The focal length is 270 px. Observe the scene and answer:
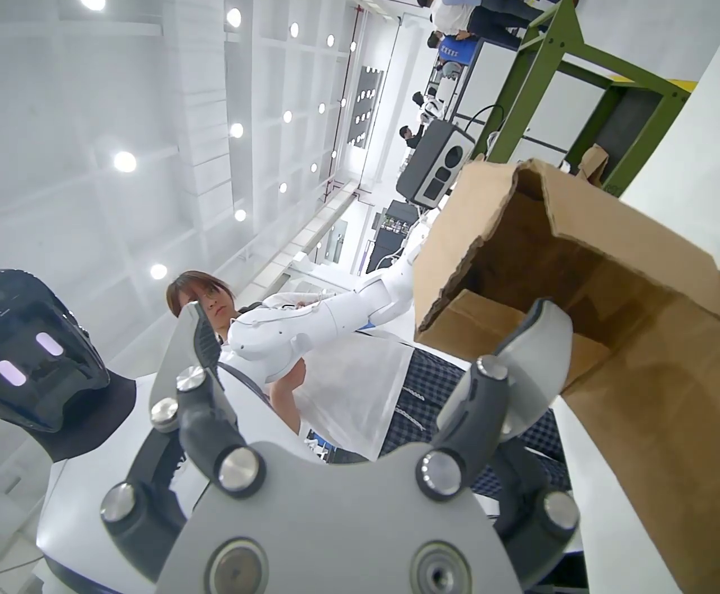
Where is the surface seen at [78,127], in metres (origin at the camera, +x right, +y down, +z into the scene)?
(-2.806, -1.638, 2.532)

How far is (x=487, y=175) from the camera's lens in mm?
119

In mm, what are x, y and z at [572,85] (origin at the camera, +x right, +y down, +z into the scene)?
(663, -601, 731)

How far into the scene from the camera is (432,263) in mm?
147

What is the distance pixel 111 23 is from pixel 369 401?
4.233 meters

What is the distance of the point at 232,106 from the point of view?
397.0 cm

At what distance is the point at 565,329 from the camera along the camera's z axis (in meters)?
0.080

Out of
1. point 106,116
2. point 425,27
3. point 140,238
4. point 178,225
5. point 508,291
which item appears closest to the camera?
point 508,291

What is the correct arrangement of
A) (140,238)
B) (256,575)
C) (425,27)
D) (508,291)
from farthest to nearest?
(425,27) > (140,238) > (508,291) > (256,575)

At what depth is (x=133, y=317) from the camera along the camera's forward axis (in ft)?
12.005

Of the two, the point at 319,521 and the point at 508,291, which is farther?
the point at 508,291

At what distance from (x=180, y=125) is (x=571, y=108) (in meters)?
4.239

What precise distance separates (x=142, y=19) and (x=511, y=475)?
452.3 centimetres

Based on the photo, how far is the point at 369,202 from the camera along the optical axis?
626.0 cm

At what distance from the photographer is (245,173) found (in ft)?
14.578

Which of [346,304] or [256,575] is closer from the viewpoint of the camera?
[256,575]

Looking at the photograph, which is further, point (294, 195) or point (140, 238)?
point (294, 195)

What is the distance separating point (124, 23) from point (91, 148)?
135.6 cm

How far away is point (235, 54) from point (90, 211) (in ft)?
9.584

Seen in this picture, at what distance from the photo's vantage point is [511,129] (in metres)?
0.605

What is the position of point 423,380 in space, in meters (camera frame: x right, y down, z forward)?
(0.199, 0.262, 0.742)

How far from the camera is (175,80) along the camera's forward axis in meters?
3.134

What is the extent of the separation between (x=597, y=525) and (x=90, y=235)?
4330 mm
